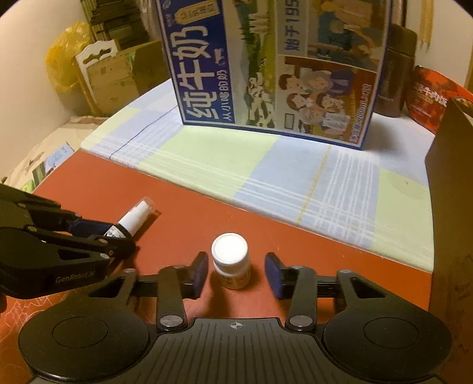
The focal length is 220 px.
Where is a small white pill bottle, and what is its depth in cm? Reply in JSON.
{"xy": [230, 255], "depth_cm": 14.1}
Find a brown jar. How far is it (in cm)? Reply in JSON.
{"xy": [398, 66], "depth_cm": 25.7}
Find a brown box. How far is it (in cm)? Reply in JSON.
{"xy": [120, 78], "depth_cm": 86.4}
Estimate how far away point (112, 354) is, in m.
0.039
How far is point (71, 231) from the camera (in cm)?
15.3
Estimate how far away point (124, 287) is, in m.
0.073
